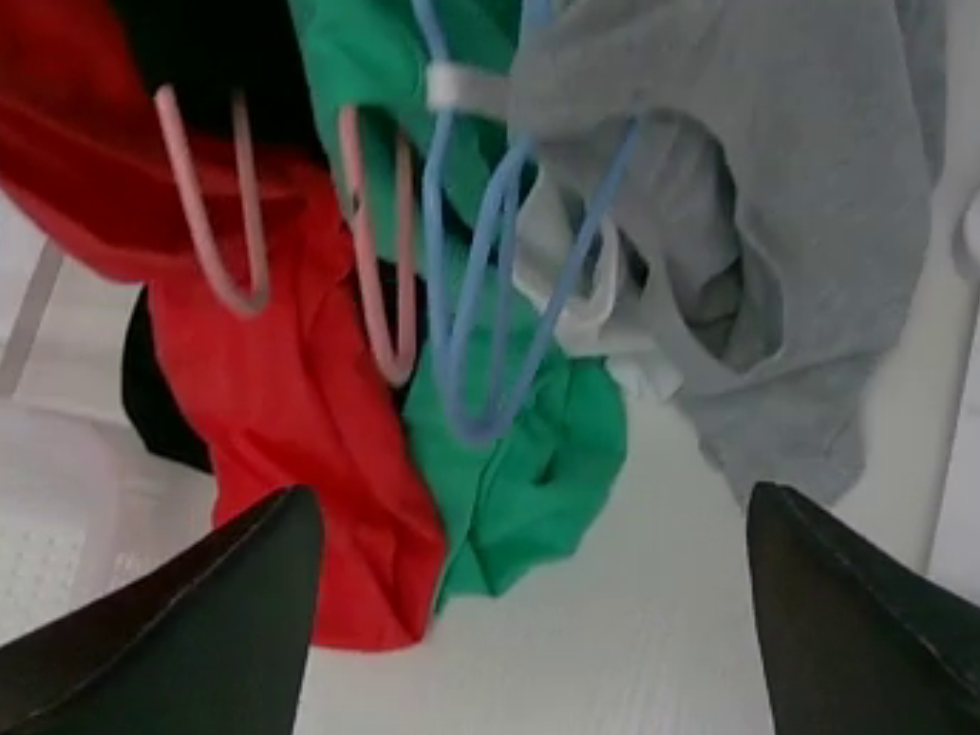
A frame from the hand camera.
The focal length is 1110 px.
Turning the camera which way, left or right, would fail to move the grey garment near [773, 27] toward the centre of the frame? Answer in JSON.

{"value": "left"}

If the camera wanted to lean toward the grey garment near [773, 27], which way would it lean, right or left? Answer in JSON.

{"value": "right"}

